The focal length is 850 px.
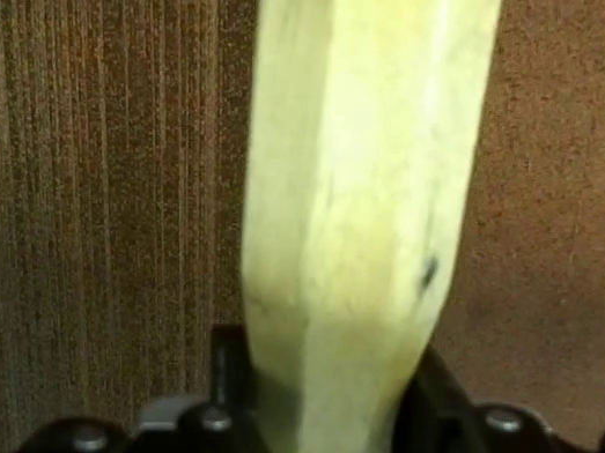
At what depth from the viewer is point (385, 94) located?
4.60 inches

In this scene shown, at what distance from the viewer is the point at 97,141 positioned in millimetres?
956

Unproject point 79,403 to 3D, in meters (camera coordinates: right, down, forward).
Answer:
(-0.285, 0.228, 1.050)

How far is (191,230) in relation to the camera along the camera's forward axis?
100.9 centimetres

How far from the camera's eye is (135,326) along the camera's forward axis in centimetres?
103.2

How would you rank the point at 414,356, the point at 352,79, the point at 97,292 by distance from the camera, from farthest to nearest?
the point at 97,292 → the point at 414,356 → the point at 352,79

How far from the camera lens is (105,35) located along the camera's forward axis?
927 millimetres

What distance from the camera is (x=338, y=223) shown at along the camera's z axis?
12.2 centimetres

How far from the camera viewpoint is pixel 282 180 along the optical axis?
123 mm

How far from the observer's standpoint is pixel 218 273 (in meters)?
1.032

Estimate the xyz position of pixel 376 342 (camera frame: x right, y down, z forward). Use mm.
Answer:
(11, 18, 132)

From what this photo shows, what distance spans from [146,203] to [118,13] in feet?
0.710

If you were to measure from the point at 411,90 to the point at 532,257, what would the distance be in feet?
3.395

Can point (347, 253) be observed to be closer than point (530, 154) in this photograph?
Yes

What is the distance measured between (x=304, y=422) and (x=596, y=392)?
3.755ft

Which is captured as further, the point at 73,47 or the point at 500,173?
the point at 500,173

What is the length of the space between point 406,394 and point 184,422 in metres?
0.046

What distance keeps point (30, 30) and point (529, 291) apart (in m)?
0.686

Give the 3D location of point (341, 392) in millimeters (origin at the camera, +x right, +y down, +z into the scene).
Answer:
(6, 26, 135)

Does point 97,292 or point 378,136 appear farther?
point 97,292

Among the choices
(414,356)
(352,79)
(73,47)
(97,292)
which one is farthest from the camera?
(97,292)

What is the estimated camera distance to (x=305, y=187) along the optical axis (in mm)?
121
